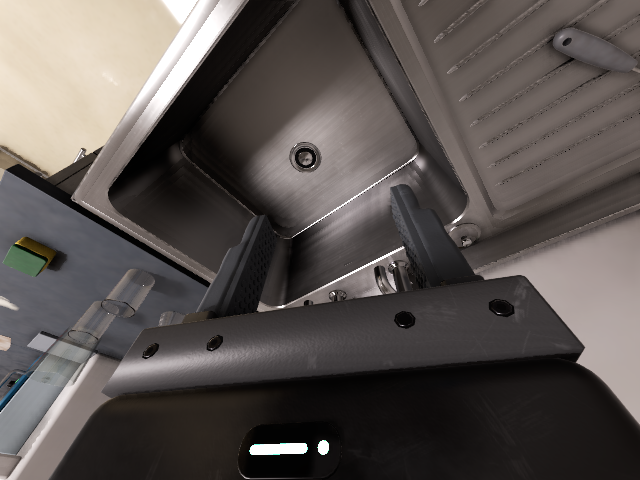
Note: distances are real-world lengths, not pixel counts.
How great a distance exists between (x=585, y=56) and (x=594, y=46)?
0.036 ft

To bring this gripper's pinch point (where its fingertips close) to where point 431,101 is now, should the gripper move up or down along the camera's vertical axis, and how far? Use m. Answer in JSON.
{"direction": "up", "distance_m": 0.187}

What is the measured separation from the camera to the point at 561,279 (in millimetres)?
428

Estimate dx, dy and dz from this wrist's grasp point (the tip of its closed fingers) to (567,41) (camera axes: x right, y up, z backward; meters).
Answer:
(0.304, 0.233, -0.166)

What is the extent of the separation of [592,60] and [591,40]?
26 millimetres

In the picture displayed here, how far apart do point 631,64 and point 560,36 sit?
0.10 metres

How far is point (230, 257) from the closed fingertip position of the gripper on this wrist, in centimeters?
6.2

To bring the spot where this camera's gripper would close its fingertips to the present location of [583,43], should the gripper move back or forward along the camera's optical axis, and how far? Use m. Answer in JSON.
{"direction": "forward", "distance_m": 0.159}

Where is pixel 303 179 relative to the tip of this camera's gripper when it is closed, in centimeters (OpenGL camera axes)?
(-5.6, 16.8, -62.0)

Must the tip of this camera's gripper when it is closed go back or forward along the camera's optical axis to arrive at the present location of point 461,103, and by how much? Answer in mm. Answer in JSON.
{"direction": "forward", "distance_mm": 225}

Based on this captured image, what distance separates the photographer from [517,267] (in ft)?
1.59

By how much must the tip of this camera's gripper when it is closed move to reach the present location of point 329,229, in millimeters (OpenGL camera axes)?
(24, 18, -650)

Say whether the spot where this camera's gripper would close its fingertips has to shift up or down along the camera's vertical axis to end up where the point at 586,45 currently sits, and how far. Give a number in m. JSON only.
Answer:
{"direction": "up", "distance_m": 0.224}

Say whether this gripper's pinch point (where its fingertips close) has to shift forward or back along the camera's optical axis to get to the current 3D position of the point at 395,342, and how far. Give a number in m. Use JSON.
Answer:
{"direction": "back", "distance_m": 0.097}

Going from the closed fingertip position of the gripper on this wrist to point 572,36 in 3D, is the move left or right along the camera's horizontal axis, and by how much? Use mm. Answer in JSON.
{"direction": "right", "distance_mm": 301}

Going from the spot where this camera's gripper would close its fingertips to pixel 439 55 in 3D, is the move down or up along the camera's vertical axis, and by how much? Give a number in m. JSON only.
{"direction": "up", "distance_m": 0.232}

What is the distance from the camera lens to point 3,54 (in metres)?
1.10

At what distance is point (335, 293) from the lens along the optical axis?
2.187ft

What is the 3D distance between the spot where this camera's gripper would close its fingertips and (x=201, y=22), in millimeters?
344

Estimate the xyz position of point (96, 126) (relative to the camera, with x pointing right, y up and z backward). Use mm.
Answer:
(-1130, 574, -1291)
